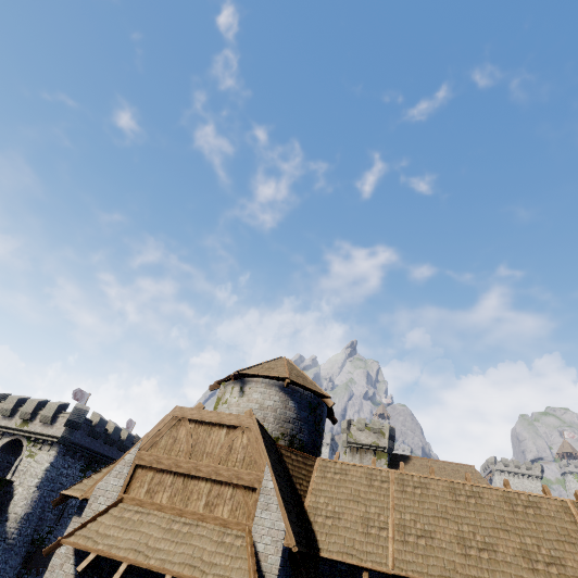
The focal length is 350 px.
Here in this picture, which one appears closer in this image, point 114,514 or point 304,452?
point 114,514

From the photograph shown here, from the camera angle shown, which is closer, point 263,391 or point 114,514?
point 114,514

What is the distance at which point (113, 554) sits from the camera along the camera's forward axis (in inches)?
364

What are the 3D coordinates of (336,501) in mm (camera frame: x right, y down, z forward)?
(1739, 7954, 12668)

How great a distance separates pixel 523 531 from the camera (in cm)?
1118

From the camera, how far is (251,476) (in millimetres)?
10474

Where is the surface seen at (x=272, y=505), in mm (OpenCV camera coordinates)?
(-467, 6300, 9869)

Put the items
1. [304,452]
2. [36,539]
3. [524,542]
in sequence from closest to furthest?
[524,542]
[304,452]
[36,539]

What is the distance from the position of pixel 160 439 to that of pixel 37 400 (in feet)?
101

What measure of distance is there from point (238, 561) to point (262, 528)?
0.94 metres

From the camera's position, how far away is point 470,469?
49.2m

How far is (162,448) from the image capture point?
11674 millimetres

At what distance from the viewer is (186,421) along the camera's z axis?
12069 mm

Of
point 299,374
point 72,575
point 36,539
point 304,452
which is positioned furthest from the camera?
point 36,539

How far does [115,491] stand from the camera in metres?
11.0

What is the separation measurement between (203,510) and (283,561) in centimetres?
267

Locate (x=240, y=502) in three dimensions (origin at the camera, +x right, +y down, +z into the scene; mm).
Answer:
(-1401, 6395, 10181)

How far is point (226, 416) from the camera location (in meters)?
11.8

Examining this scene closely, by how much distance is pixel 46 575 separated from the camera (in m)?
12.6

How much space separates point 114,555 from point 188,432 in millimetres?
3535

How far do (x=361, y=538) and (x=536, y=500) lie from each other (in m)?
6.47

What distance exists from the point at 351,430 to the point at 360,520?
43952 millimetres

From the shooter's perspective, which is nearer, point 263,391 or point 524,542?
point 524,542
